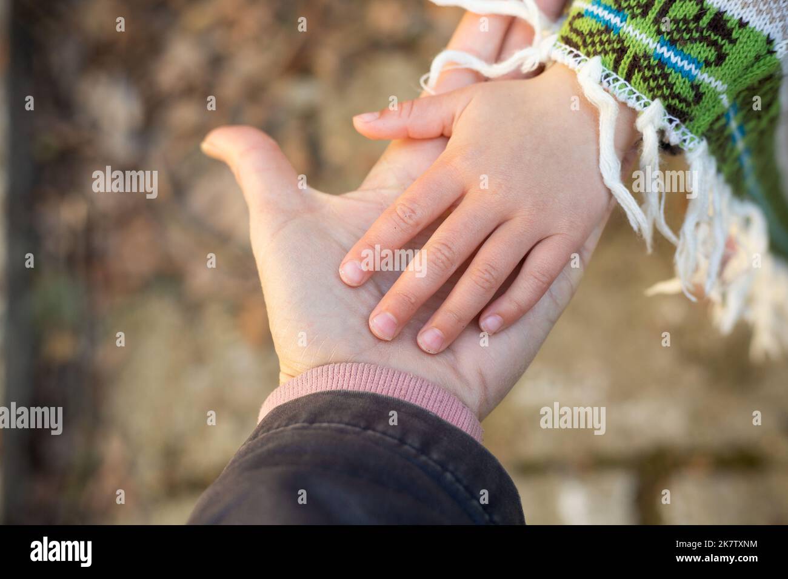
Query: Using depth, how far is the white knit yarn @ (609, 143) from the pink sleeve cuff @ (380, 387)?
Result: Approx. 12.1 centimetres.
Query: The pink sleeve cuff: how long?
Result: Approx. 6.8 centimetres.
